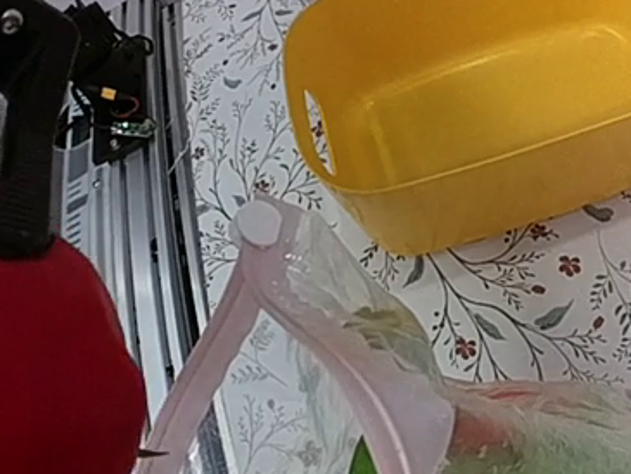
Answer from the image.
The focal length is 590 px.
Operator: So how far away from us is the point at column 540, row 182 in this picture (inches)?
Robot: 13.7 inches
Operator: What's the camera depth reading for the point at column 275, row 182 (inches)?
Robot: 20.4 inches
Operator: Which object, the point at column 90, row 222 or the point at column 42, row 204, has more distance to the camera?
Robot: the point at column 90, row 222
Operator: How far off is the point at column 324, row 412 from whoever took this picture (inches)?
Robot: 15.6 inches
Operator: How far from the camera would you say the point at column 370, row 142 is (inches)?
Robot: 19.6 inches
